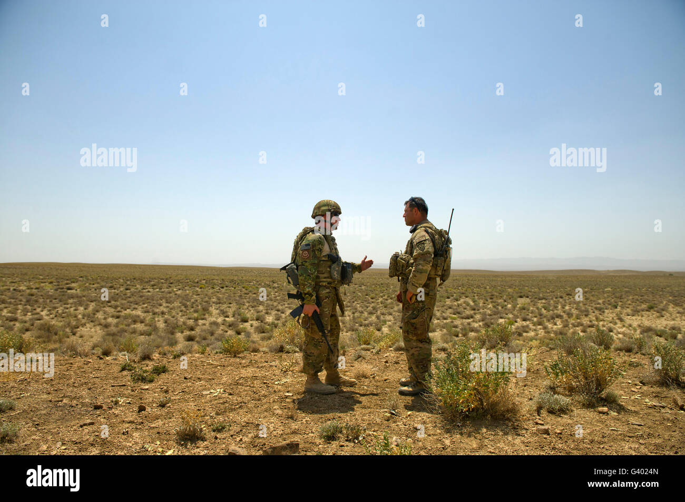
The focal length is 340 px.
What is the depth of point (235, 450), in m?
3.051
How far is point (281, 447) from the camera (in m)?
3.059
